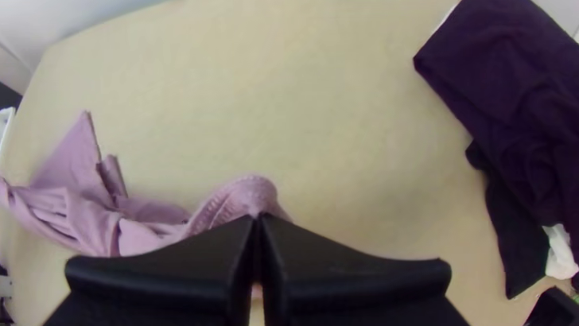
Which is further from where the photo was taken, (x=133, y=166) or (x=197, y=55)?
(x=197, y=55)

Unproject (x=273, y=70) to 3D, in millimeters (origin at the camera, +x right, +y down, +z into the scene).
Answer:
(-17, -108, 307)

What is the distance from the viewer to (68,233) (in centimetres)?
27.7

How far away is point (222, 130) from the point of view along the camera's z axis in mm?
296

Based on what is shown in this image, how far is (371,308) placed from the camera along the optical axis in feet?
0.134

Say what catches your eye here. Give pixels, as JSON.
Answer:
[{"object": "shirt", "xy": [247, 194]}]

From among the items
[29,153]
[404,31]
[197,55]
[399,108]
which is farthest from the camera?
[29,153]

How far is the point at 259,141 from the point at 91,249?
245mm

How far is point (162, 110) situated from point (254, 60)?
13.8 centimetres

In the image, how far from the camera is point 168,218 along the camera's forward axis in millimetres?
255

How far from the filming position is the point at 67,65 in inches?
18.35

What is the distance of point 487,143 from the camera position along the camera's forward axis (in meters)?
0.198

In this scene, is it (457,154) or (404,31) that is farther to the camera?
(404,31)

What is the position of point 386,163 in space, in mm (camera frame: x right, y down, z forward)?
(91, 1, 247)

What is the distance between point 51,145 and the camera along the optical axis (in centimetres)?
38.4

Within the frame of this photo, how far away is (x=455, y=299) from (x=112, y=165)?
1.387ft

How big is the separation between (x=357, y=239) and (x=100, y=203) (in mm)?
306

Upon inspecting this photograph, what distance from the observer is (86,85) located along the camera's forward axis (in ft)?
1.331
